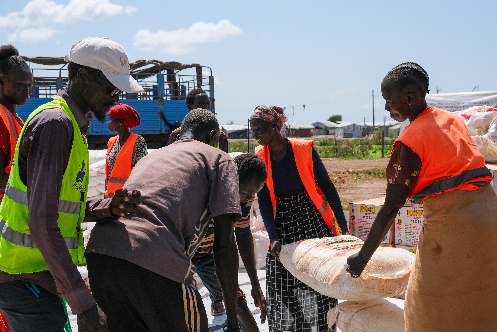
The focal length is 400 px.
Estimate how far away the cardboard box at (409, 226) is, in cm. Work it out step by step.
Edge pixels: (412, 202), (402, 244)
Physical size ~ 31.9 cm
Apparent size = sqrt((412 - 402)**2 + (244 - 202)**2) = 43 px
Depth = focal length * physical size / apparent size = 400 * 31.9 / 43 = 296.7 cm
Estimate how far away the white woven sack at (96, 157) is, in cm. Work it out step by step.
Edge pixels: (88, 156), (106, 156)
Physical size ~ 24.4 cm
Apparent size = 106 - 88 = 18 px
Depth = focal length * physical size / apparent size = 400 * 24.4 / 18 = 542.2 cm
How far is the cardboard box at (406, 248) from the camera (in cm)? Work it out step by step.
Edge pixels: (395, 247), (416, 250)
Physical size ~ 15.7 cm
Apparent size = sqrt((416 - 395)**2 + (250 - 247)**2) = 21 px
Depth = focal length * physical size / apparent size = 400 * 15.7 / 21 = 299.0 cm
